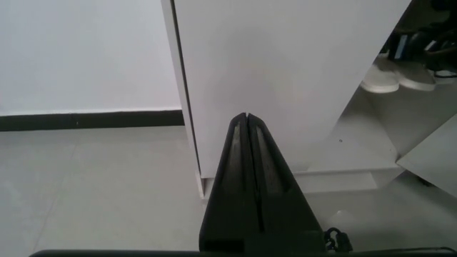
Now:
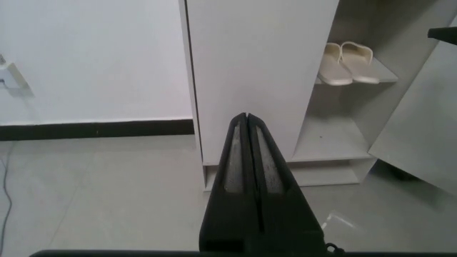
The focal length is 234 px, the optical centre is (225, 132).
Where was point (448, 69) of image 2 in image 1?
out of view
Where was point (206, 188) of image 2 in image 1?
[205, 196]
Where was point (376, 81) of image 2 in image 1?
[431, 87]
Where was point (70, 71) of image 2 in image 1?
[30, 53]
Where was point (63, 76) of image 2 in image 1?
[22, 59]
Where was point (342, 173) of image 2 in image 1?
[360, 178]
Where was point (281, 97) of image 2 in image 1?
[304, 110]
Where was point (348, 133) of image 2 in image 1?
[375, 138]
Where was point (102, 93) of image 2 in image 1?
[76, 81]
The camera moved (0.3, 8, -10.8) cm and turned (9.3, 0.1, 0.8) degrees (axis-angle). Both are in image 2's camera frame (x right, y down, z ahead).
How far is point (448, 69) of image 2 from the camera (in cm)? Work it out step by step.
Match in image 1: out of view, so can't triangulate
Estimated depth ≈ 35.7 cm
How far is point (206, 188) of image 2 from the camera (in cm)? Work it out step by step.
Match in image 1: (205, 196)
Lens distortion: small
With the camera's turn undone = (205, 196) rotated by (-9.3, -0.1, -0.8) degrees = (205, 239)
Shift in y = 239 − 188 = 51 px
Pixels from centre = 239 − 132 = 107 px
Depth = (focal length × move down − pixels from centre × move ahead) ÷ shift = (234 × 8 − 107 × (-10.8)) ÷ 51 = (1872 − (-1155.6)) ÷ 51 = 3027.6 ÷ 51 = 59.4 cm
